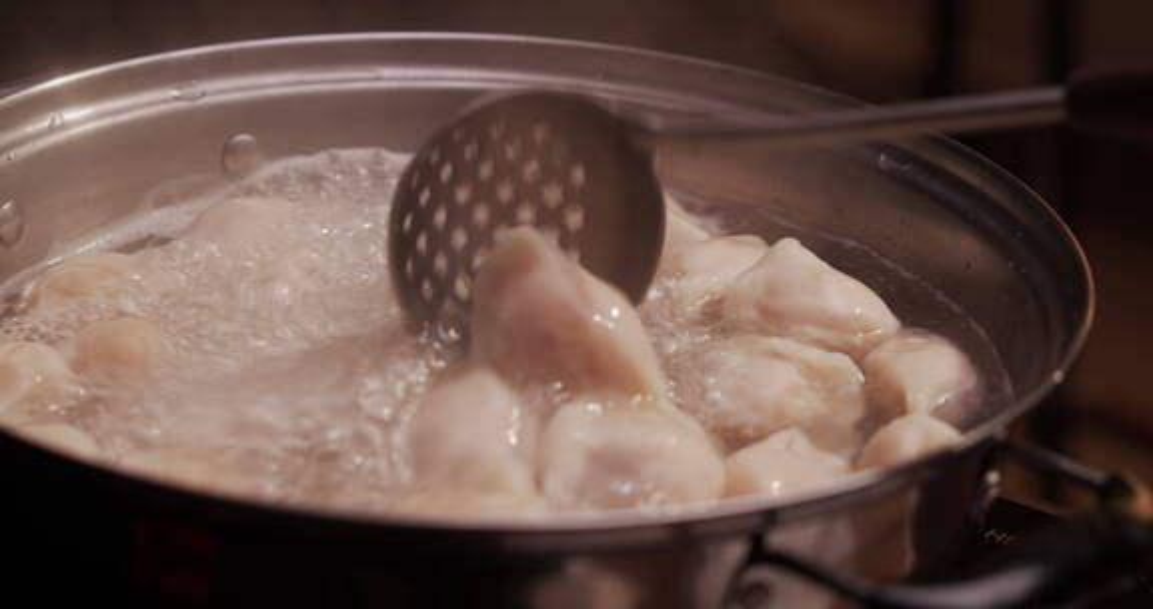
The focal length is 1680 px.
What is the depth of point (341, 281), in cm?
63.7
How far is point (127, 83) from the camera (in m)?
0.658
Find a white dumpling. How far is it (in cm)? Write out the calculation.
Position in the image: (771, 389)
Edges: (677, 379), (863, 399)
Size in pixels = sqrt((863 - 677)^2 + (399 - 379)^2) = 187 px
Actual size: about 6.5 cm
Depth = focal length * actual size / size in pixels = 1680 * 6.5 / 187 = 58.4 cm
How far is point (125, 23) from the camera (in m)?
0.773
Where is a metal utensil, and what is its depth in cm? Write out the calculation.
Position in the image: (521, 189)
Edges: (389, 239), (651, 165)
Size in pixels = sqrt((651 - 389)^2 + (239 - 165)^2) = 272 px
Actual size: about 9.6 cm
Depth = focal length * actual size / size in pixels = 1680 * 9.6 / 272 = 59.3 cm
